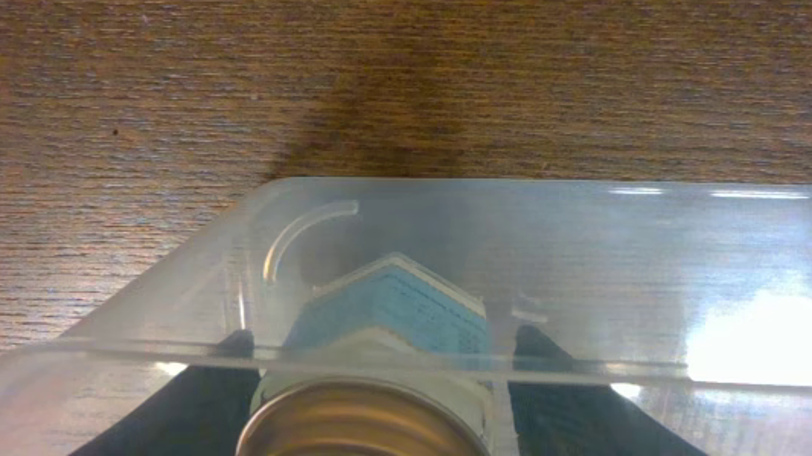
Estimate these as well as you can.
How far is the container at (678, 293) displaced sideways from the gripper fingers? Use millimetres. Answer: 66 millimetres right, approximately.
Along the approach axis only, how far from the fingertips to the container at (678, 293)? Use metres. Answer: 0.02 metres ahead.
